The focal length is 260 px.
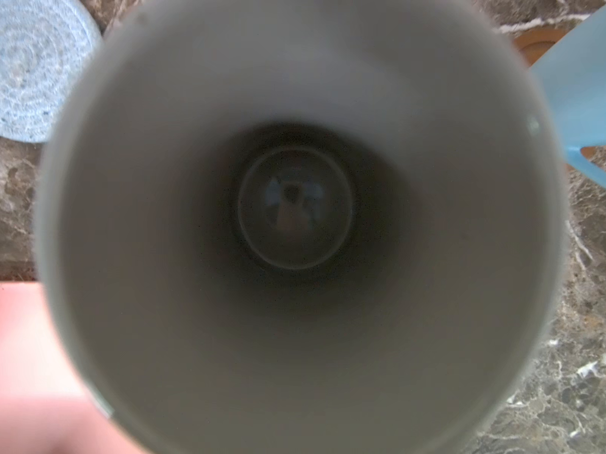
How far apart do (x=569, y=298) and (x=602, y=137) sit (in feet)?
0.46

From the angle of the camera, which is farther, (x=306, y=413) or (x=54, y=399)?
(x=54, y=399)

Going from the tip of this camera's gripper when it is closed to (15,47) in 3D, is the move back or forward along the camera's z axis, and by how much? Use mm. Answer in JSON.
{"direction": "forward", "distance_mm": 82}

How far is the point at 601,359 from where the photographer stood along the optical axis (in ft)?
0.76

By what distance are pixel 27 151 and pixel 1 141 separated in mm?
19

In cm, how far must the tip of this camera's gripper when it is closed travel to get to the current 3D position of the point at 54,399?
22.3

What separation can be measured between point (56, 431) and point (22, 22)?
0.918 feet

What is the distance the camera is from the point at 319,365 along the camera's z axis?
0.209 ft

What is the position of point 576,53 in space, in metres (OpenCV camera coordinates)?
(0.165, -0.098, 0.154)

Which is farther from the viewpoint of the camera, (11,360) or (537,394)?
(537,394)

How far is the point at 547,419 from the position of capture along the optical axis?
0.756 ft

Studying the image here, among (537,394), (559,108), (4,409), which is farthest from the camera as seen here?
(537,394)

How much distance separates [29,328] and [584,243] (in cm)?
45.6

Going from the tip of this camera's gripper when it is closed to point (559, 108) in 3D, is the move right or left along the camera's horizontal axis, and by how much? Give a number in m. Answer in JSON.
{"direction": "right", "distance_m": 0.171}

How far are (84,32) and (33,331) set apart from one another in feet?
0.68

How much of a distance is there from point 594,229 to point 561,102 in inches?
5.16

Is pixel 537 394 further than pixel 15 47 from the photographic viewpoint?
Yes

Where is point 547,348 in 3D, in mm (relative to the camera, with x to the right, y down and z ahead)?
(216, 100, 227)

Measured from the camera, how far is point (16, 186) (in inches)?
7.32

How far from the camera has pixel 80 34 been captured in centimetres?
17.8

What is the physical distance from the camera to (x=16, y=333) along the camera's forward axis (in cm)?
18.8

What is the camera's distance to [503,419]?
0.23 meters

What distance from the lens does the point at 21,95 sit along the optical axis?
0.18 meters

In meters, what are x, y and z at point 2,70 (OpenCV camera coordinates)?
(-0.211, -0.102, 0.176)

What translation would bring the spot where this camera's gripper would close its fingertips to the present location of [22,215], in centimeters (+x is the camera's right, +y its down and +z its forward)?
(-20.6, -5.8, 9.3)

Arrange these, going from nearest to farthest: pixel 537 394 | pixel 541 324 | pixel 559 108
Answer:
pixel 541 324 < pixel 559 108 < pixel 537 394

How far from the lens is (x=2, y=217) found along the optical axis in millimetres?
186
